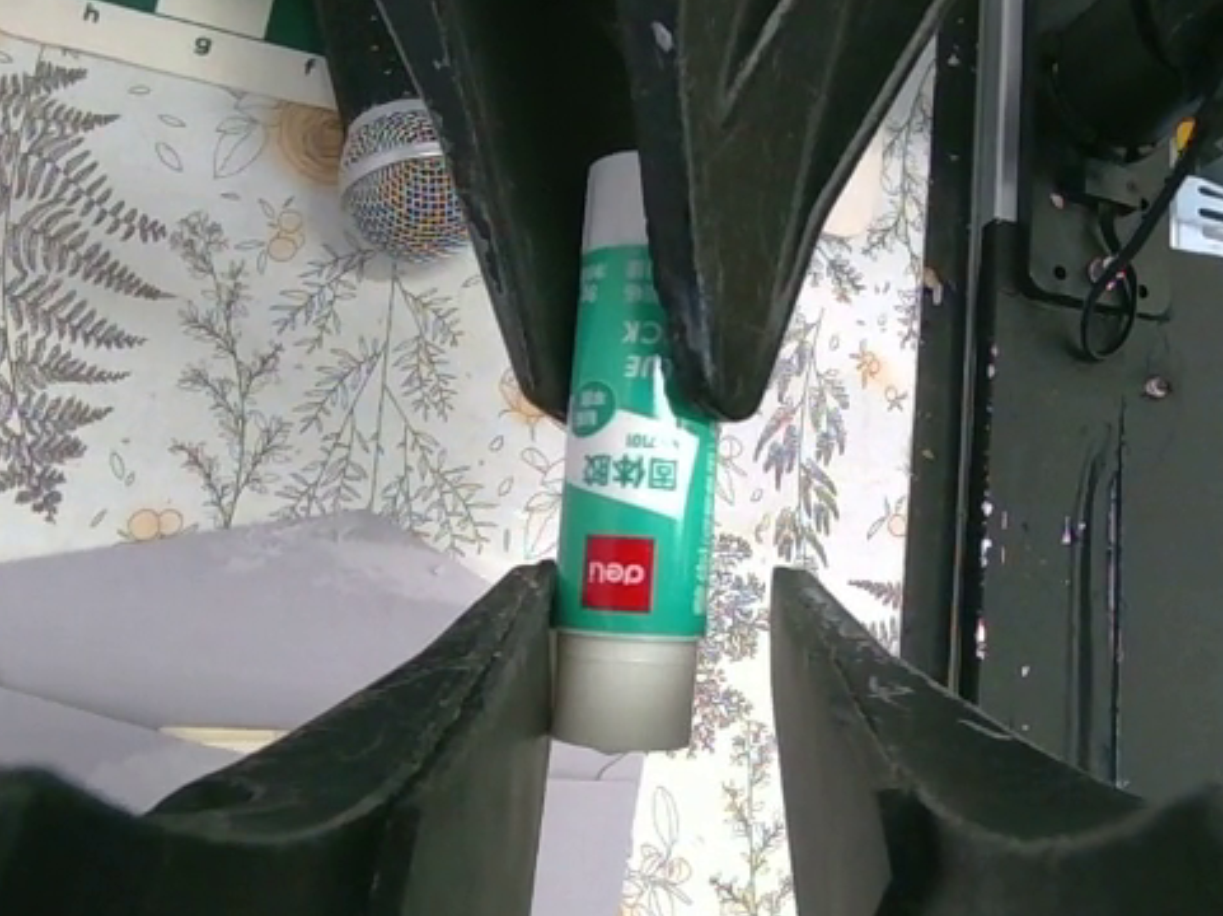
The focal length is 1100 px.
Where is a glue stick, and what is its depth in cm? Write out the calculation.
Pixel: (631, 589)
Edge pixels: (568, 449), (715, 459)
Size in the image = √((715 − 568)² + (459 − 449)²) = 147 px
Actual size ≈ 1.8 cm
Depth = focal length × actual size / size in the image = 1100 × 1.8 / 147 = 13.5 cm
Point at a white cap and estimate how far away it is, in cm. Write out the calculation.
Pixel: (624, 673)
Edge pixels: (620, 750), (628, 636)
Size in the image = √((628 − 620)² + (750 − 636)²) = 114 px
Actual size ≈ 1.4 cm
Depth = focal length × actual size / size in the image = 1100 × 1.4 / 114 = 13.5 cm
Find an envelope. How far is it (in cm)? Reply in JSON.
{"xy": [204, 634], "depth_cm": 35.2}
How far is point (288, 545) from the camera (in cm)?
36.2
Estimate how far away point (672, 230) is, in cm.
12.3
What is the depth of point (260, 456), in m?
0.368
